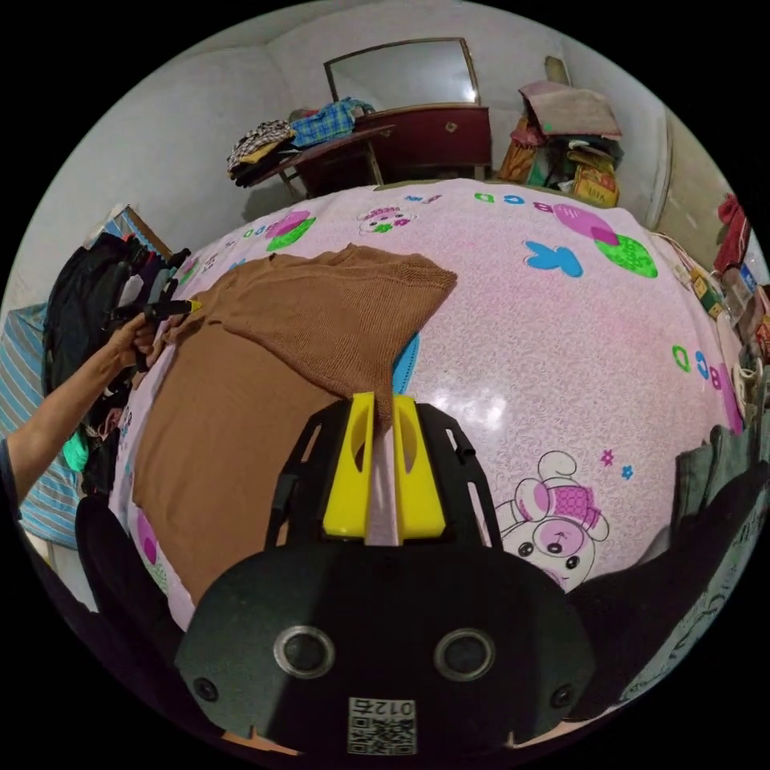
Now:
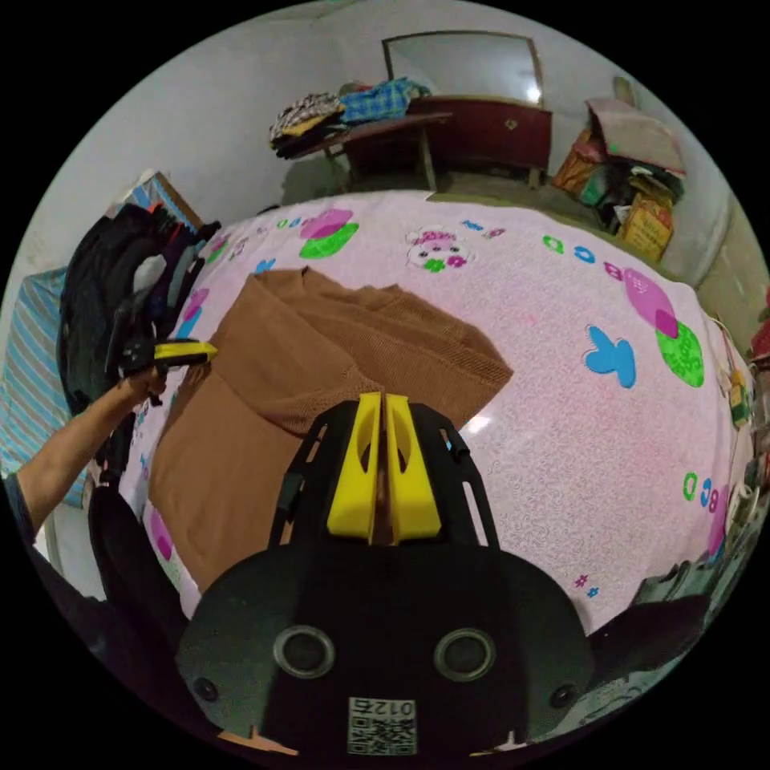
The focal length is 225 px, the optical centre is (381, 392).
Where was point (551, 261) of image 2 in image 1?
[484, 208]
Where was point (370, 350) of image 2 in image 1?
[332, 289]
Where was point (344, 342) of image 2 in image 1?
[309, 290]
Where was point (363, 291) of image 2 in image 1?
[323, 255]
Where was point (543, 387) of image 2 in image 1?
[492, 283]
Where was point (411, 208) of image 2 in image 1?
[360, 197]
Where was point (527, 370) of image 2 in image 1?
[475, 276]
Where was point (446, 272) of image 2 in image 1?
[393, 230]
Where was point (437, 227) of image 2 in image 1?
[383, 205]
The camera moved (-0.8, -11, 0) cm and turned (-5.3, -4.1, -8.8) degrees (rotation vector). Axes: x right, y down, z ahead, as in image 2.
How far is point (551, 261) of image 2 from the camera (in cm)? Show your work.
In image 1: (484, 208)
Lens distortion: too large to triangulate
Estimated depth ≈ 23.2 cm
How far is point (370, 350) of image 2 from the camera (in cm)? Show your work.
In image 1: (332, 289)
Lens distortion: too large to triangulate
Estimated depth ≈ 24.9 cm
